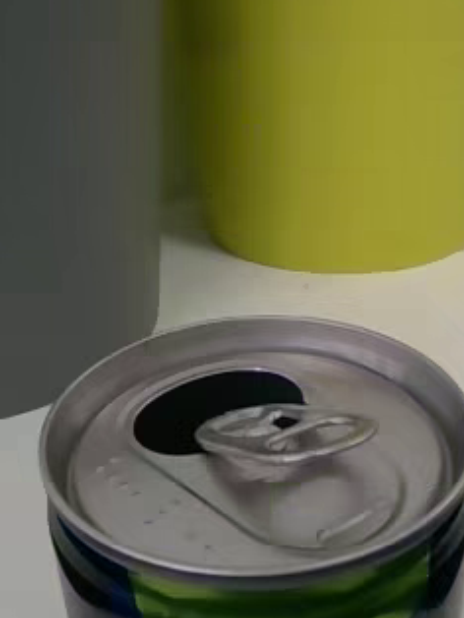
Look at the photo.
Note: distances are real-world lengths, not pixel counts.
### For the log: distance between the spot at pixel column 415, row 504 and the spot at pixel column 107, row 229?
22.3 cm

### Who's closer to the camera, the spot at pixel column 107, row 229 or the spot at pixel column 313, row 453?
the spot at pixel column 313, row 453

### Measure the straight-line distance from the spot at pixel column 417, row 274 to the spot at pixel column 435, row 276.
0.9 cm

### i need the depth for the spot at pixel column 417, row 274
38.6 cm

